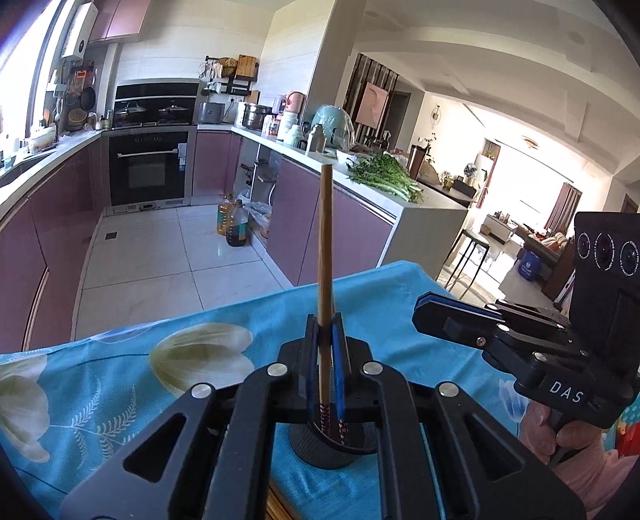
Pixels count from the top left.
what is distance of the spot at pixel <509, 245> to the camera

around 3.60 m

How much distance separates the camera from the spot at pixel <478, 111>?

around 3.52 m

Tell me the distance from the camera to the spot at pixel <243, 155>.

around 1.80 m

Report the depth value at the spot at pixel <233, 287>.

around 1.40 m

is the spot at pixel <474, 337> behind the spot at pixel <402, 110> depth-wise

no

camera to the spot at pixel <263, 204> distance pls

around 1.66 m

